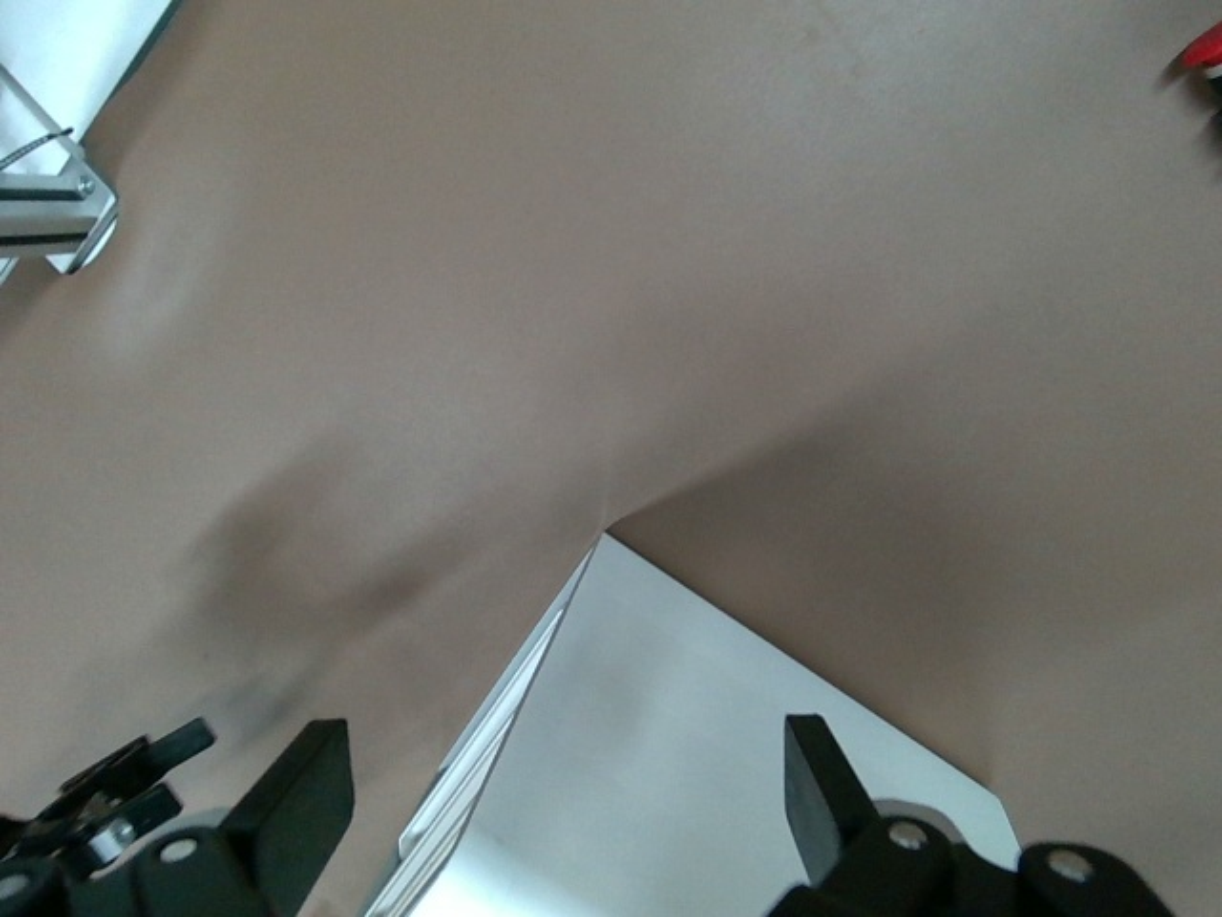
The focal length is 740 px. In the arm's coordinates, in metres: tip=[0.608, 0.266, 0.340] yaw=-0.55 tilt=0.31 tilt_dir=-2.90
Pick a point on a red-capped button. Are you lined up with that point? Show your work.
Red-capped button: pixel (1194, 58)
Spot straight below the gripper: (708, 384)
Offset right in the image: about 0.236 m
Offset up in the image: about 0.178 m
Image right, in the arm's axes = (cos(yaw), sin(yaw)) = (cos(-0.55), sin(-0.55)) = (0.853, -0.523)
Image up, in the arm's axes = (-sin(yaw), cos(yaw)) = (0.523, 0.853)
Move = offset right * image right + offset up * image up = 0.236 * (0.853, -0.523) + 0.178 * (0.523, 0.853) = (0.294, 0.028) m
New position = tip + move = (0.608, 0.266) + (0.294, 0.028) = (0.902, 0.294) m
Distance to move = sqrt(0.294^2 + 0.028^2) = 0.295 m
Lined up (within 0.02 m)? 0.295 >= 0.02, so no
